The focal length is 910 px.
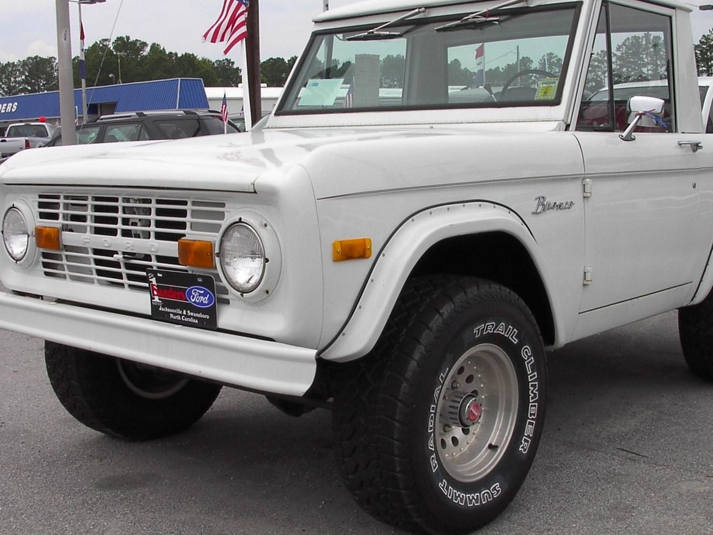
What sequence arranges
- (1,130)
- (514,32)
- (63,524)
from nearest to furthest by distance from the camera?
(63,524), (514,32), (1,130)

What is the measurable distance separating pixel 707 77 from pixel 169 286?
901cm

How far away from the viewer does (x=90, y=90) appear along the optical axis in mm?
63514

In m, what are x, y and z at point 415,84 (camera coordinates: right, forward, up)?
(0.28, 4.29, 0.86)

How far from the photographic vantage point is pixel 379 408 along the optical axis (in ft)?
9.49

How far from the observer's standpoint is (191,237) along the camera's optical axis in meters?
2.90

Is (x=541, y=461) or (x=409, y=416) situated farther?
(x=541, y=461)

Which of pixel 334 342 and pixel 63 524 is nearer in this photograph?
pixel 334 342

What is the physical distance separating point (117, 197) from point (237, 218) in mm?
592

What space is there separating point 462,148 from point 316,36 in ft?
6.32

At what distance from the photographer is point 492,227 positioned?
3137 mm

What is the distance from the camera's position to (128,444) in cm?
425

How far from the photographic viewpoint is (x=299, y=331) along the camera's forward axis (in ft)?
8.83

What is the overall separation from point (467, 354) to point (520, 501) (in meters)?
0.74

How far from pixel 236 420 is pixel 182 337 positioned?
1.80 metres

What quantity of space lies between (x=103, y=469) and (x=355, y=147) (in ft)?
6.56

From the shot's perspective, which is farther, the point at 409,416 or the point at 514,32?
the point at 514,32

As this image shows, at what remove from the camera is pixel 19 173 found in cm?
343

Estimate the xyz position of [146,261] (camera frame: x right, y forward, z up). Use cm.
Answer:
(-69, 305, 2)

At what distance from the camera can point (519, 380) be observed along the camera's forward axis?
332 cm

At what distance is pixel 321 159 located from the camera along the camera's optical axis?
8.92 feet

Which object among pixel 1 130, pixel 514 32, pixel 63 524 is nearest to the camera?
pixel 63 524

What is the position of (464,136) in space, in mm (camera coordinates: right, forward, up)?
(385, 3258, 468)
